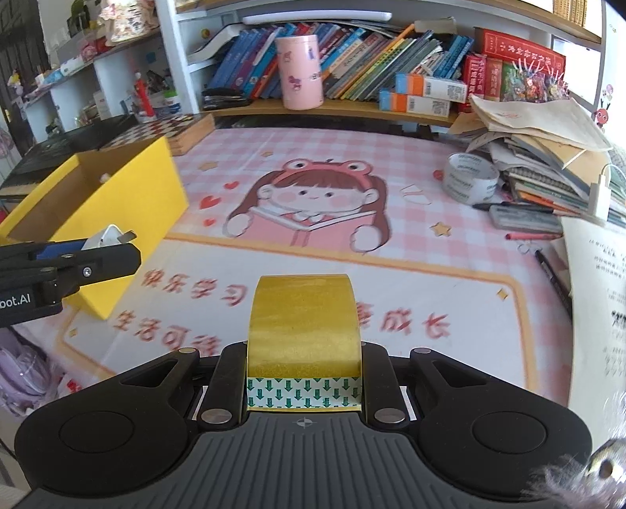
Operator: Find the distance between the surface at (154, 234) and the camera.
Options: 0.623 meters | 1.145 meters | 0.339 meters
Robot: 0.339 meters
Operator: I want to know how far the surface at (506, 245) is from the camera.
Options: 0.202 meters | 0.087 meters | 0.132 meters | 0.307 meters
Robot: 0.307 meters
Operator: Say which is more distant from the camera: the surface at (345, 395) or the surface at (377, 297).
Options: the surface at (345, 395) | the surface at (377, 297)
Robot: the surface at (377, 297)
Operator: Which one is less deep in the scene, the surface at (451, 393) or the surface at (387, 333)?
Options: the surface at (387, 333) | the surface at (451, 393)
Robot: the surface at (451, 393)
